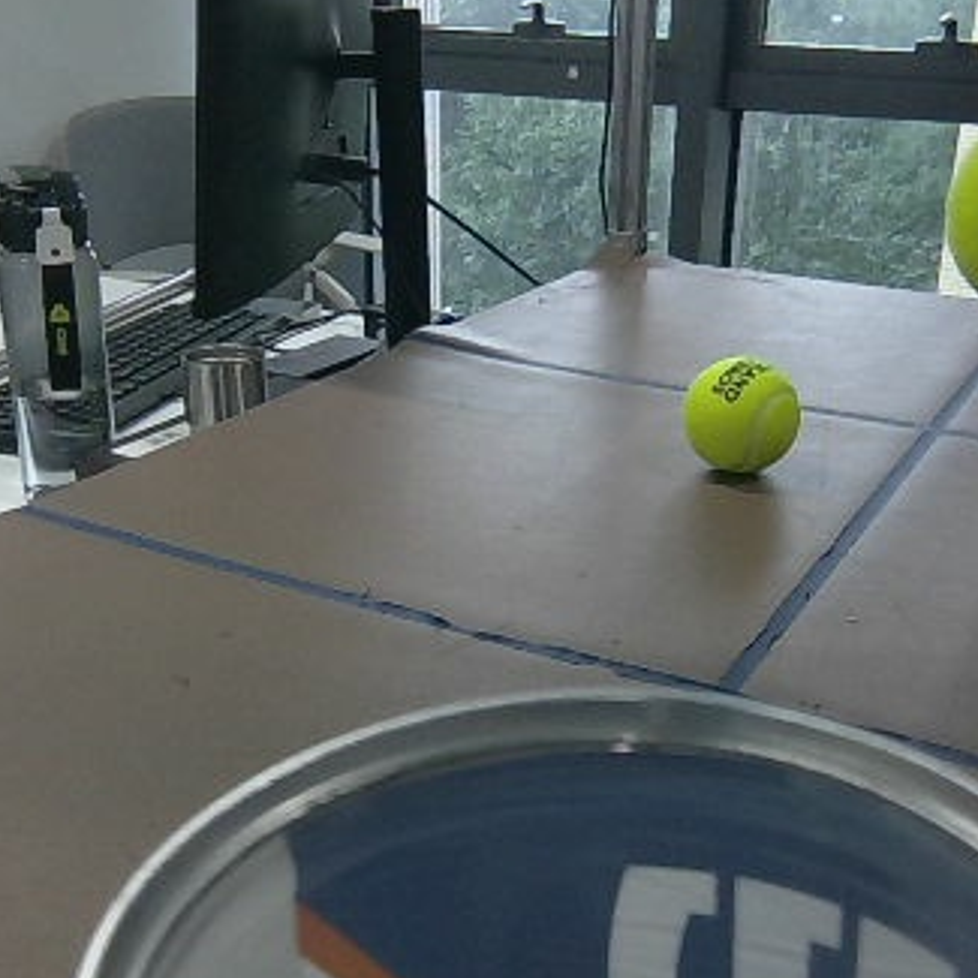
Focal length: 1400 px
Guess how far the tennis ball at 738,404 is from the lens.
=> ~78.3 centimeters
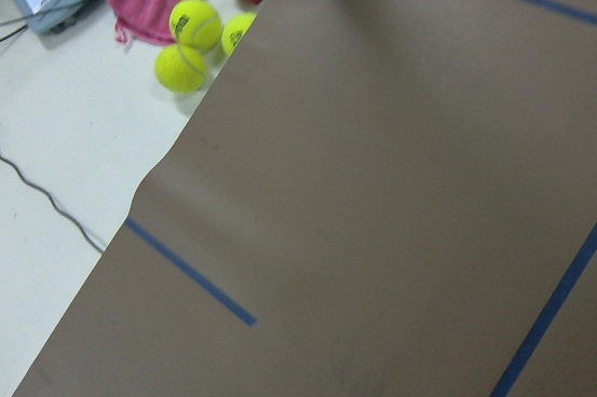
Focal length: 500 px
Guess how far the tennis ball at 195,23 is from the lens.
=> ~64.7 centimeters
